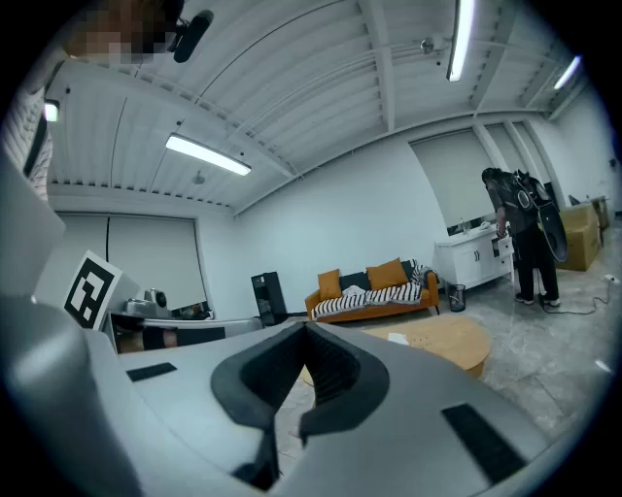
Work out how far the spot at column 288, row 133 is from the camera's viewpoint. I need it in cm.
~179.4 centimeters
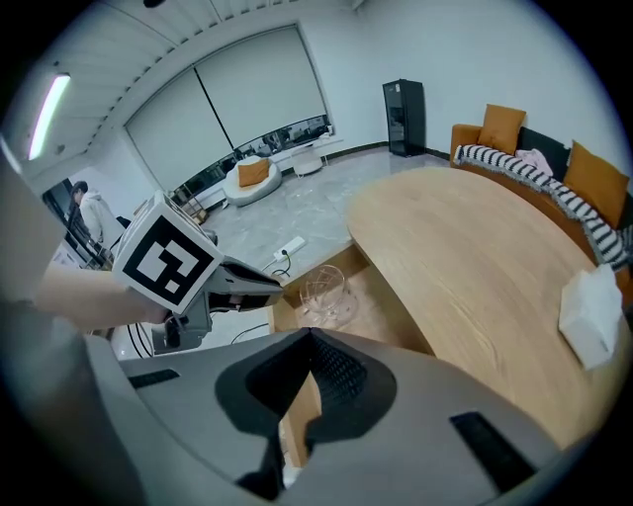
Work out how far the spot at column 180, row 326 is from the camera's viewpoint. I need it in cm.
~10.8 centimeters
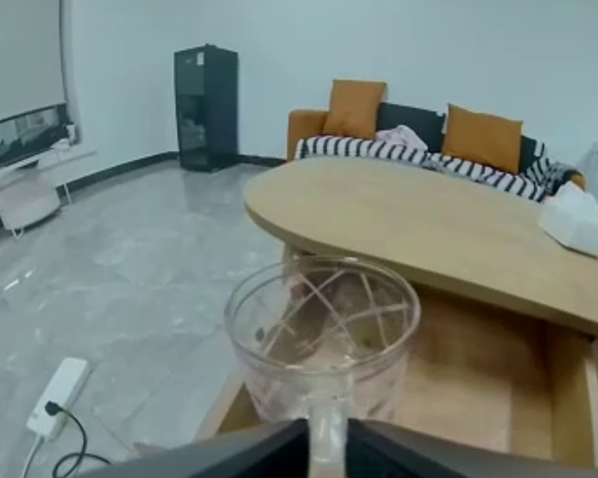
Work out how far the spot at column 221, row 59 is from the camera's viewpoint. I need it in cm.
~205.0 centimeters
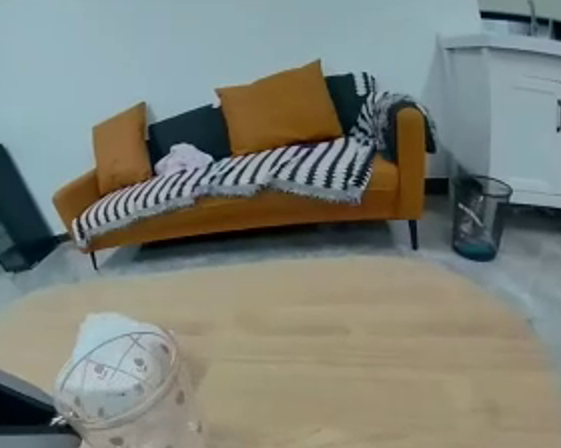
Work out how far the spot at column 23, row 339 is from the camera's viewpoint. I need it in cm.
~37.0 centimeters
